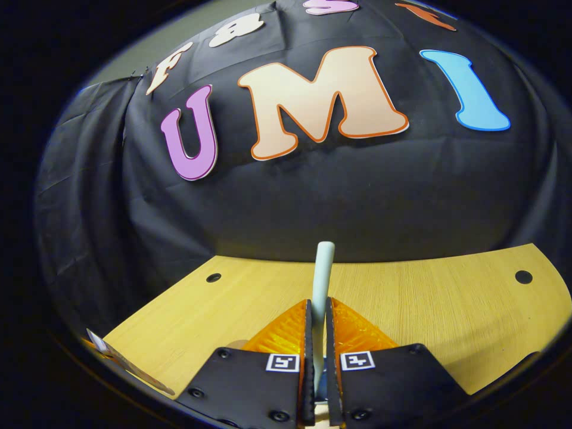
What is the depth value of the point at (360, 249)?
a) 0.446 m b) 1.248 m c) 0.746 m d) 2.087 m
a
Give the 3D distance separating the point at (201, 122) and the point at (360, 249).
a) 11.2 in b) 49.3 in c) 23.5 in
c
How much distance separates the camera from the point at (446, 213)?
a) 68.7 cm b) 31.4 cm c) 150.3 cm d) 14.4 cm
b
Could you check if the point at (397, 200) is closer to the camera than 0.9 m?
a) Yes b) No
a
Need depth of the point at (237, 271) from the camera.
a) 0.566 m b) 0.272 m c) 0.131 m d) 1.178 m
a
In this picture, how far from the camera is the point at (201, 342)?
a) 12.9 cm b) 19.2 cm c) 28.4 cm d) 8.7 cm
c
